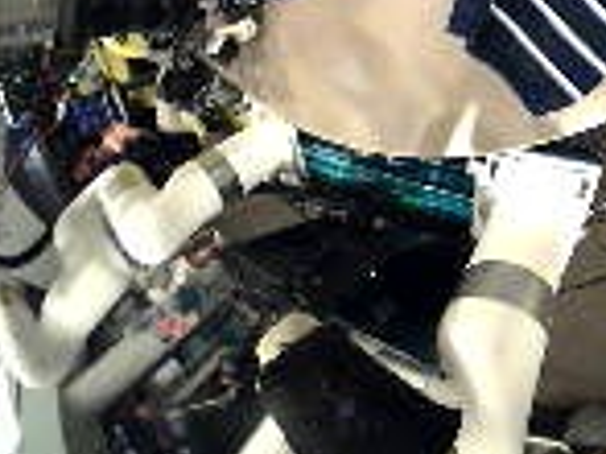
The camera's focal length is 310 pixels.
How far is pixel [492, 163] from where the picture was taken? around 30.7cm
What depth does the camera see pixel [443, 385] at? around 22.3cm
How far does the camera sit from pixel [492, 183]? around 32.4cm
Checking: how far is pixel [484, 323] from my camera right now? around 21.8cm
how far away is pixel [406, 101] from the camera in this shot around 27.4cm
How far does pixel [476, 200] lie from the point of view of this shot? around 36.1cm
Please estimate how far pixel [406, 101] lies from pixel [484, 323]. around 21.3cm
